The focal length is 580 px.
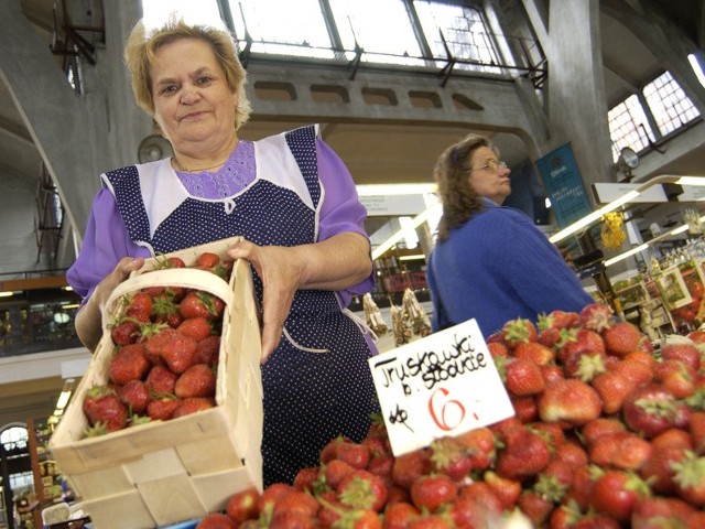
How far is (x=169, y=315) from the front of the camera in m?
1.08

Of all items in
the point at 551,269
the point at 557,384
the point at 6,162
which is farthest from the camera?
the point at 6,162

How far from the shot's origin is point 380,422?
3.16ft

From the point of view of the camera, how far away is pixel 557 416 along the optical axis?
2.79ft

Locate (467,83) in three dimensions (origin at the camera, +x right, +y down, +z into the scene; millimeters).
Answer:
(2174, -3422, 10945)

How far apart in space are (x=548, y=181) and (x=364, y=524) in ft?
34.5

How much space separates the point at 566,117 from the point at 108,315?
1058 centimetres

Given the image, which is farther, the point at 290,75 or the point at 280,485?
the point at 290,75

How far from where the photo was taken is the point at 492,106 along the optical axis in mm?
10992

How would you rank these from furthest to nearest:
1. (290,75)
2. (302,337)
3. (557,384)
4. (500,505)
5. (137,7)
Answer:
(290,75)
(137,7)
(302,337)
(557,384)
(500,505)

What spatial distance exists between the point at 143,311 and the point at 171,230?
377 mm

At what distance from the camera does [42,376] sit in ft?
42.4

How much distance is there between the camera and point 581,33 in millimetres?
10070

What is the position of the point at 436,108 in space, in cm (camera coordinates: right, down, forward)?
(149, -275, 1023)

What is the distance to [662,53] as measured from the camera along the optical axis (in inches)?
565

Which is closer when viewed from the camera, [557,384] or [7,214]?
[557,384]

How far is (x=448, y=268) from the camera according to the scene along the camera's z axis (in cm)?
230

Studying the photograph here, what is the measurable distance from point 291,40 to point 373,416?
9.74m

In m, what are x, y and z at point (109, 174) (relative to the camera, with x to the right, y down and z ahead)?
(-0.60, -0.22, 1.44)

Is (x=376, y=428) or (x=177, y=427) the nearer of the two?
(x=177, y=427)

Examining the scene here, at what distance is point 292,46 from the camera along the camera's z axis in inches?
377

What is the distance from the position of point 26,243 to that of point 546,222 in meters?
16.6

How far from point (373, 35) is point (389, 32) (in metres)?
0.46
